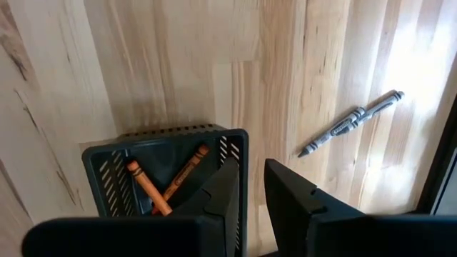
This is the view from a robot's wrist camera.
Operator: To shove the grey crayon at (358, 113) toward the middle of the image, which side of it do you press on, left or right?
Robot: right
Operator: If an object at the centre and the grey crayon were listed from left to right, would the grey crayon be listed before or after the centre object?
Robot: after
